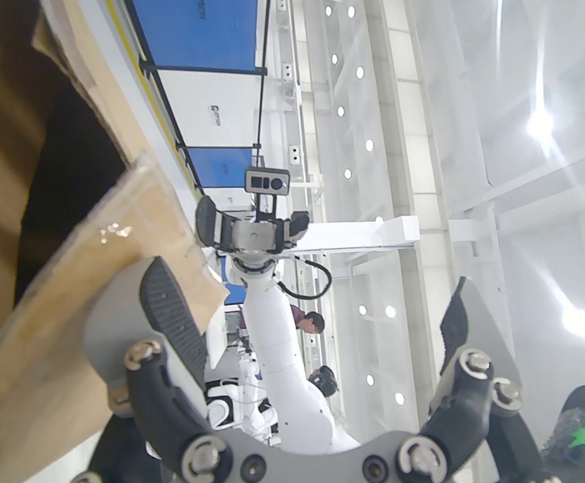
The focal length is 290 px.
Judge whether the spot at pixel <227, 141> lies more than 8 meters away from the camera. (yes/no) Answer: No
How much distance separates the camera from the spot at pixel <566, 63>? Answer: Looks like 2.91 meters.
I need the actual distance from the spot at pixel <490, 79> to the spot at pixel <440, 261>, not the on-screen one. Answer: I'd say 2.74 meters.
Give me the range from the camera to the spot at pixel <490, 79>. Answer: The depth is 3.83 meters.
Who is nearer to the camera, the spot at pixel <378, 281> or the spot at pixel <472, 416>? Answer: It looks like the spot at pixel <472, 416> is nearer.
